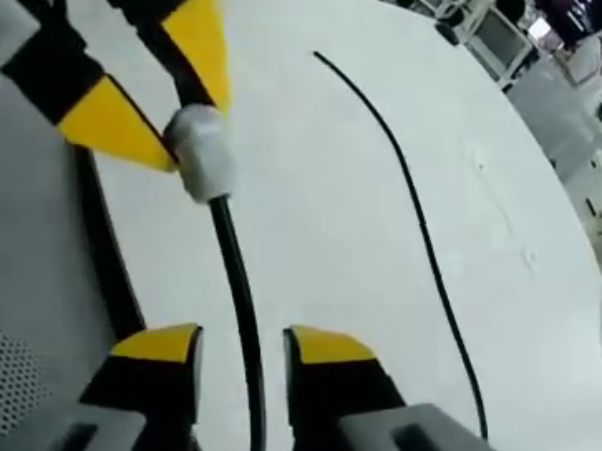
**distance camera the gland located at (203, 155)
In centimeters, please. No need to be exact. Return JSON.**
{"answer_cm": 11}

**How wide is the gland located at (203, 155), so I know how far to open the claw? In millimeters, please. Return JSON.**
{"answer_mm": 18}

